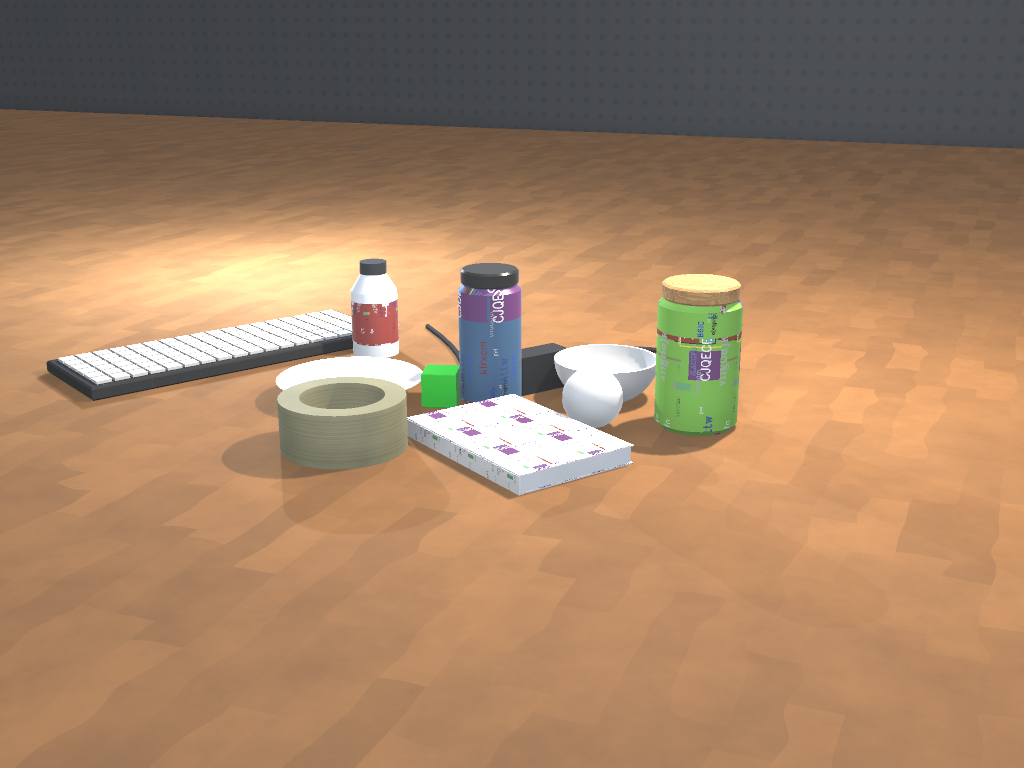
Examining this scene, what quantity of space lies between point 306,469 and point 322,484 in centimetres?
3.9

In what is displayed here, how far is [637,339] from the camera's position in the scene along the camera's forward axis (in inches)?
56.40

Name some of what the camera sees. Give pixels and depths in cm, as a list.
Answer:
- jar (489, 331): 115.7 cm

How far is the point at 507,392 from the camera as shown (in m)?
1.18

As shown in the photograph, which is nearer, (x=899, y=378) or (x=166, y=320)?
(x=899, y=378)

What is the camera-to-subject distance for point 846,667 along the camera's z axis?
0.72m

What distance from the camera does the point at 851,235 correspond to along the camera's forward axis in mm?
2068

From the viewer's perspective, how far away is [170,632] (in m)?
0.77

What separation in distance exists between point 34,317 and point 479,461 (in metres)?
0.80

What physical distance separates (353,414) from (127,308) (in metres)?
0.69

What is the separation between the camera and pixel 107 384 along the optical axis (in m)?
1.22

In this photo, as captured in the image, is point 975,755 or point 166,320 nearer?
point 975,755

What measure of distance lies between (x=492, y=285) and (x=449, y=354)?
0.790ft

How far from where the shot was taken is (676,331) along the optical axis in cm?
108.5

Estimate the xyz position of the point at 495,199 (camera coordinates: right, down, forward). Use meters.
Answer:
(-0.034, -0.375, 2.463)

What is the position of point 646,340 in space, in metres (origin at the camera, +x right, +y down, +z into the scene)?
(0.158, -0.051, 1.428)

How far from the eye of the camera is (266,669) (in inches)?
28.51

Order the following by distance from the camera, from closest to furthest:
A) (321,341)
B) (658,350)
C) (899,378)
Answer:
(658,350), (899,378), (321,341)
